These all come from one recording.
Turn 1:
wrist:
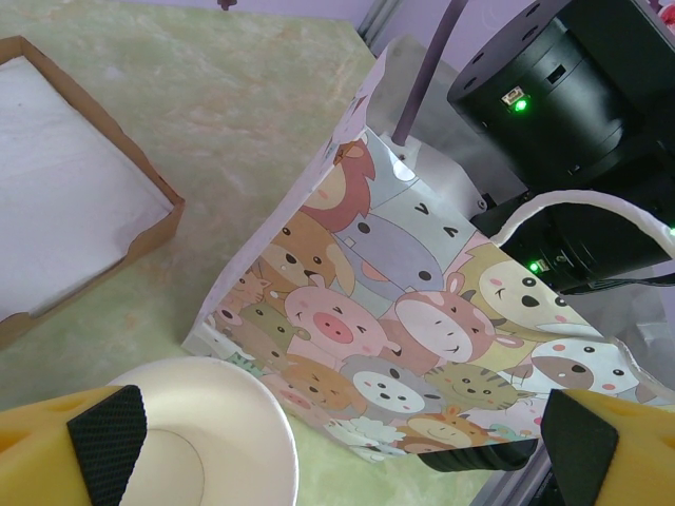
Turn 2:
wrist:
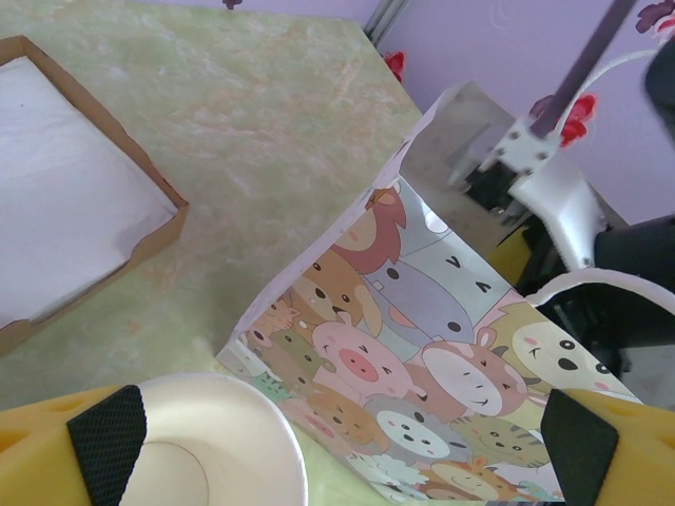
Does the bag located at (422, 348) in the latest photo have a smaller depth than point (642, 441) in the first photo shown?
no

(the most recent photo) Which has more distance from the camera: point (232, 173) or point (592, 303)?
point (232, 173)

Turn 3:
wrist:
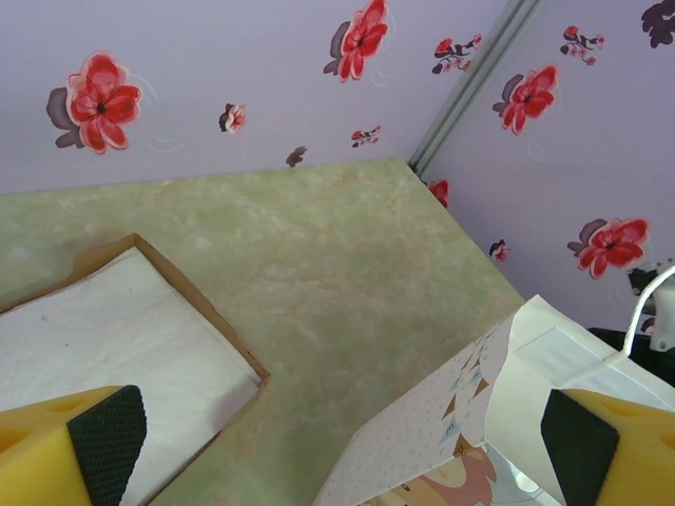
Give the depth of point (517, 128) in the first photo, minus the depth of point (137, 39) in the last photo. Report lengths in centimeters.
-25

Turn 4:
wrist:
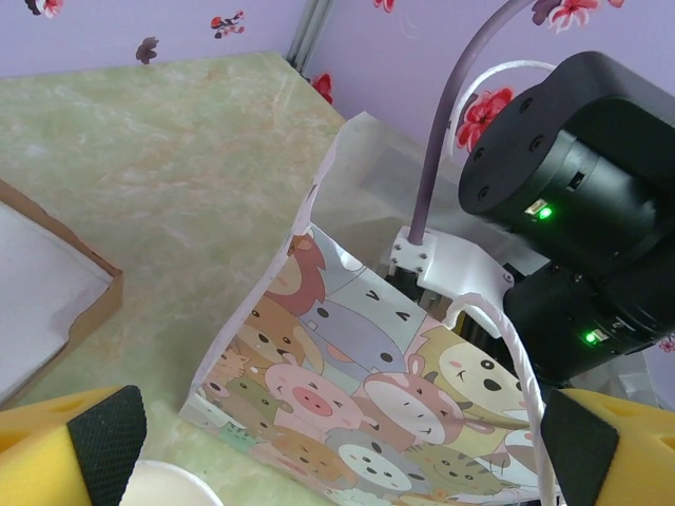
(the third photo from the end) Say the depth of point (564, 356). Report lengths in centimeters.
16

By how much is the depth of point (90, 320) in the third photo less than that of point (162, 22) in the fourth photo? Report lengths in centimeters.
20

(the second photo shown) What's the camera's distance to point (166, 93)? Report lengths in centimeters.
47

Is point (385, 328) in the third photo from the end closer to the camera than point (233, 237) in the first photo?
yes

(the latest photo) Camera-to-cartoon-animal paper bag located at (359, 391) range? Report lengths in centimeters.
22

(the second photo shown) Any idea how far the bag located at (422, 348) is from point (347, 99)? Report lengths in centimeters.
52

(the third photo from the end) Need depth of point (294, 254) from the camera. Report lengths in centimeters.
45

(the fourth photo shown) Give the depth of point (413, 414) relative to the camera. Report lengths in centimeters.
21

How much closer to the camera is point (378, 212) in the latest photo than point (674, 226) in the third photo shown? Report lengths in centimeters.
31

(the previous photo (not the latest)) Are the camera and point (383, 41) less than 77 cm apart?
yes

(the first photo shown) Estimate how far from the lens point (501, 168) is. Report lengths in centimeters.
26

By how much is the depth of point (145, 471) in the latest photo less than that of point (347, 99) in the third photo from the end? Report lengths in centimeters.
47

